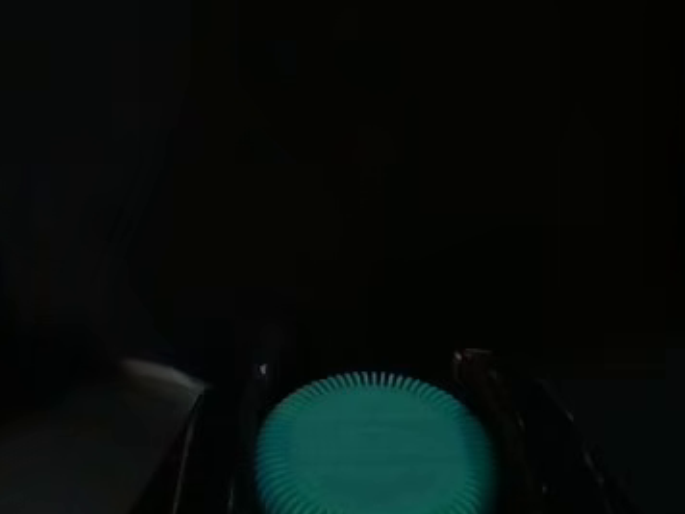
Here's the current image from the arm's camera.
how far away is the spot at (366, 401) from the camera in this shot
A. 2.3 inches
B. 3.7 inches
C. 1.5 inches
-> B.
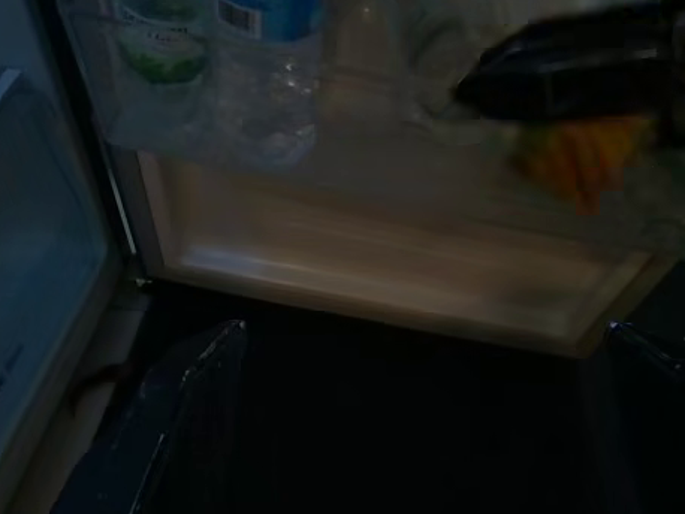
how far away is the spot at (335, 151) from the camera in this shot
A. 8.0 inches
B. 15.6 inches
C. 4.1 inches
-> B.
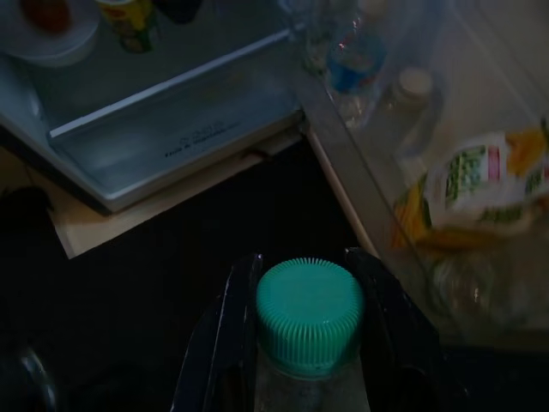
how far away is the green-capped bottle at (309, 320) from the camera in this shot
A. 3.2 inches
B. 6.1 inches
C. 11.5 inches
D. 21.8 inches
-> A.
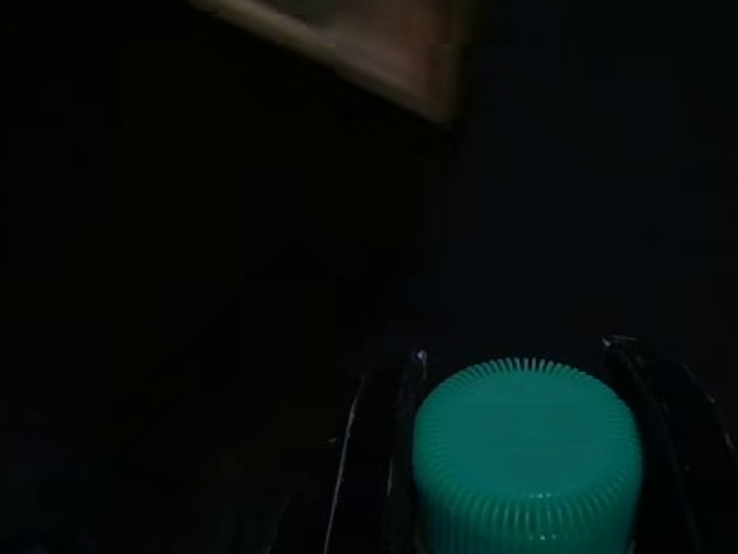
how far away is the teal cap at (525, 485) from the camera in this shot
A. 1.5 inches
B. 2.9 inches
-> B.
